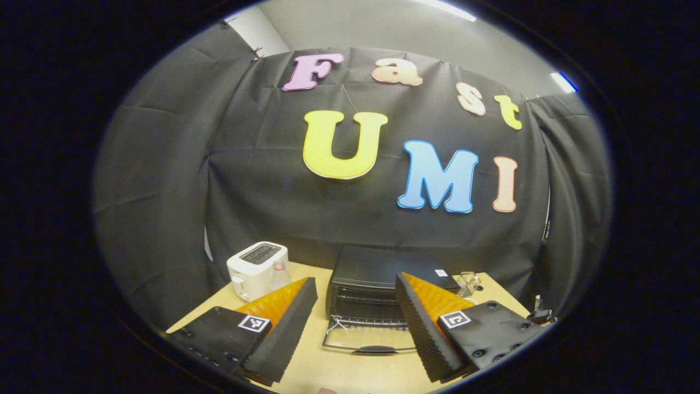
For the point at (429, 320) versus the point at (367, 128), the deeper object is the point at (367, 128).
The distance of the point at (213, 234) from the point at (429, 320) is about 984 millimeters.
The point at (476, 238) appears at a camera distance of 650 millimeters.
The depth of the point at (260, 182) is 692 millimeters.
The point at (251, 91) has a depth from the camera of 648 millimeters.
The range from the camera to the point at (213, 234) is 689 millimeters.
